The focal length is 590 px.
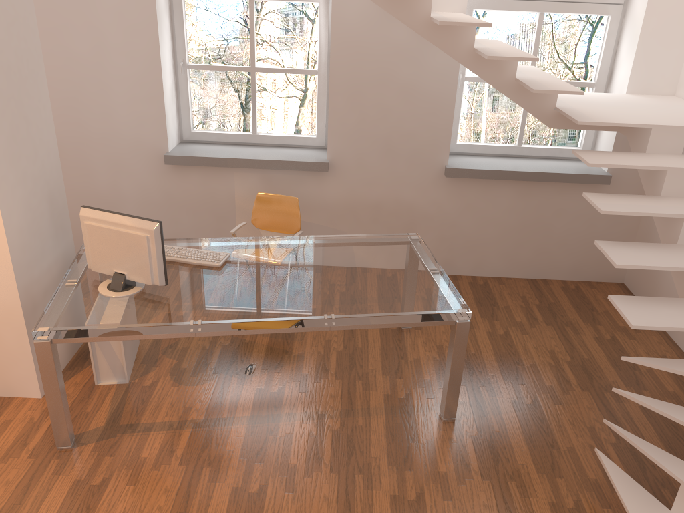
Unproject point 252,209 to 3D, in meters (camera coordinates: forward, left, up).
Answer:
(5.06, 0.76, 0.40)

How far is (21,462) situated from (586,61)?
6.38m

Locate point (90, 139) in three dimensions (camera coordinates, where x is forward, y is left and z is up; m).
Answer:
(4.84, 2.05, 0.95)

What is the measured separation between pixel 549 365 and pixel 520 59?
2.04 m

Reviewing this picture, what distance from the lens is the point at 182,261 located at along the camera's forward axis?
3.60m

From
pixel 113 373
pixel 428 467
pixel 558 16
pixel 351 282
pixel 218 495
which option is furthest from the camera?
pixel 558 16

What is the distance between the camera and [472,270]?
5259 millimetres

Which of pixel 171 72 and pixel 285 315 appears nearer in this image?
pixel 285 315

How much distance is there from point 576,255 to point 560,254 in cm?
14

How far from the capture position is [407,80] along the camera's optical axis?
4.58 metres

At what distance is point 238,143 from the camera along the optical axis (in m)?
5.18

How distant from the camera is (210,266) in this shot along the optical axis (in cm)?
357

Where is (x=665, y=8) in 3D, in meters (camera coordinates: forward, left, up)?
(4.32, -2.36, 1.81)

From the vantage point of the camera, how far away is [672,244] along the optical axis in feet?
10.7

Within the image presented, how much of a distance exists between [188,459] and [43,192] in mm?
1757

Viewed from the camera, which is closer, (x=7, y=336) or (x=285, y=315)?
(x=285, y=315)

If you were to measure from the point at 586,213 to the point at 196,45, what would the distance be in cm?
442

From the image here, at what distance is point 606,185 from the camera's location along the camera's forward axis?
193 inches

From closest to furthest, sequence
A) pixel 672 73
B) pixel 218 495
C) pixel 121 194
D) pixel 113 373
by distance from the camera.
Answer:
pixel 218 495, pixel 113 373, pixel 672 73, pixel 121 194

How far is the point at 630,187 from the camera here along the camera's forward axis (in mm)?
4898

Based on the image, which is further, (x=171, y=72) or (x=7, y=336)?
(x=171, y=72)

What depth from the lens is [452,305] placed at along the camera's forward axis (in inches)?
129

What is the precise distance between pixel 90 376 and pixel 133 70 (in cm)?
236
